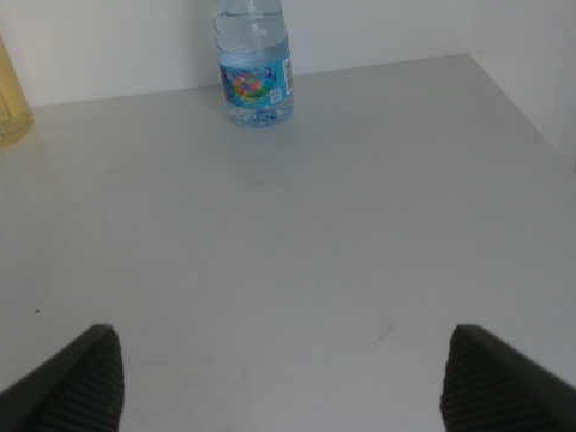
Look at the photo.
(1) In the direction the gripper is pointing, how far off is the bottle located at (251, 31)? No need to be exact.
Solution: around 39cm
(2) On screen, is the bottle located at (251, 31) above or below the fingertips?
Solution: above
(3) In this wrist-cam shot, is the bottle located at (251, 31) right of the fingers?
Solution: no
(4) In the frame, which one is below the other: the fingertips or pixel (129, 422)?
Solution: pixel (129, 422)
